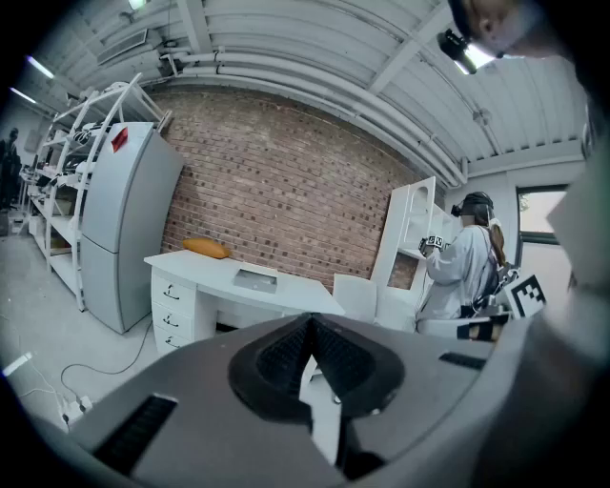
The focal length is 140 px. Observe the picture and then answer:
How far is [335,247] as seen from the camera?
1.40 metres

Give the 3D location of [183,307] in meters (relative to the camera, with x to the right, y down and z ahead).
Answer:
(-0.710, 0.368, 0.642)

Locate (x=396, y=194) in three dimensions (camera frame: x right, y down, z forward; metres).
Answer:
(0.973, -0.527, 1.364)

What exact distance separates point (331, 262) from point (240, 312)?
970 millimetres

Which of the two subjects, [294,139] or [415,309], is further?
[294,139]

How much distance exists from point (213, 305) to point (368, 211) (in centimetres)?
171.6

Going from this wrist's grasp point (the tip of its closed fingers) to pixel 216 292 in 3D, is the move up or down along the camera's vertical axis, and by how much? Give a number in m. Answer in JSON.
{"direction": "down", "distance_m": 0.192}

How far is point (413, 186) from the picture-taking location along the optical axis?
1.18 meters

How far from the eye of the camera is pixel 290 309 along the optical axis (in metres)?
0.71

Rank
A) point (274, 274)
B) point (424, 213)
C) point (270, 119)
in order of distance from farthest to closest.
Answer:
point (270, 119) > point (424, 213) > point (274, 274)

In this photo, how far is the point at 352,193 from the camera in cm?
140.0

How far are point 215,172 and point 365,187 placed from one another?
149.3 centimetres

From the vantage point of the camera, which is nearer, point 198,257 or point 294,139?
point 198,257

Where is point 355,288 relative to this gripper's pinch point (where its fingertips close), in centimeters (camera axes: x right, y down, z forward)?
(41.6, 33.1, 106.4)

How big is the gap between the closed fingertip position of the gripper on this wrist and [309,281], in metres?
1.17

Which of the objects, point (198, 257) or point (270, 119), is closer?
point (198, 257)

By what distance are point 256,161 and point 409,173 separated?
186.7cm

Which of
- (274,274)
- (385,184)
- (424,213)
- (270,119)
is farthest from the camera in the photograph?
(385,184)

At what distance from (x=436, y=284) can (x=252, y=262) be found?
143.4cm

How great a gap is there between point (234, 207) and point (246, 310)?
3.020 feet

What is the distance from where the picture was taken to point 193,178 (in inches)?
41.88

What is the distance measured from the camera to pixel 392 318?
39.81 inches

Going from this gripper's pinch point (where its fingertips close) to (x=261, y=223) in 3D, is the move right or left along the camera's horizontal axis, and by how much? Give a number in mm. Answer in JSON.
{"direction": "left", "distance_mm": 405}

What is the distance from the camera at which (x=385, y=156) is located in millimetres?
1470

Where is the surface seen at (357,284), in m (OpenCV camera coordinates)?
(0.447, 0.357, 1.193)

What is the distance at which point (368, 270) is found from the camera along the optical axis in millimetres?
1512

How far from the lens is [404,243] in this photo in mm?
1157
